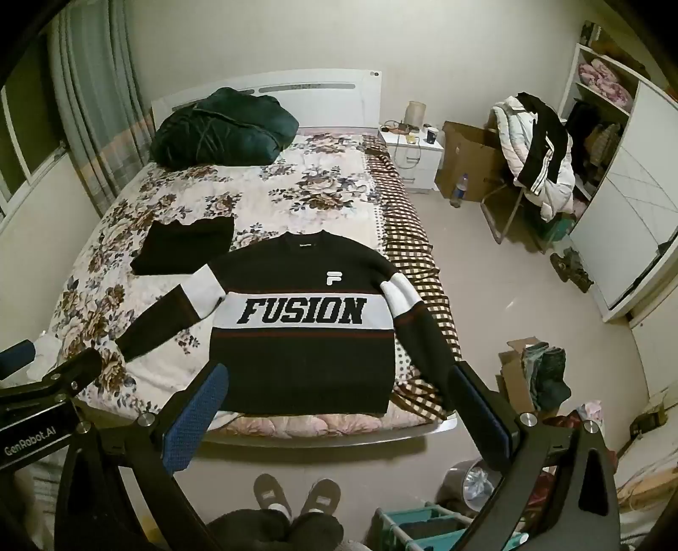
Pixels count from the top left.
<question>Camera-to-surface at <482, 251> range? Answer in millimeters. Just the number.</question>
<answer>1712</answer>
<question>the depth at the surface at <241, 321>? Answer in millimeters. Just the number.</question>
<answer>733</answer>
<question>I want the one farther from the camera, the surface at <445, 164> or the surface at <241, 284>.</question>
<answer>surface at <445, 164></answer>
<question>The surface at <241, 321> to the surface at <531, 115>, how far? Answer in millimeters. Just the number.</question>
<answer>2106</answer>
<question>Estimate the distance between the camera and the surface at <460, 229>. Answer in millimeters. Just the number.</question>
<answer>1832</answer>
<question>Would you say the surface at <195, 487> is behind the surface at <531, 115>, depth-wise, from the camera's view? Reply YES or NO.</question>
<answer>NO</answer>
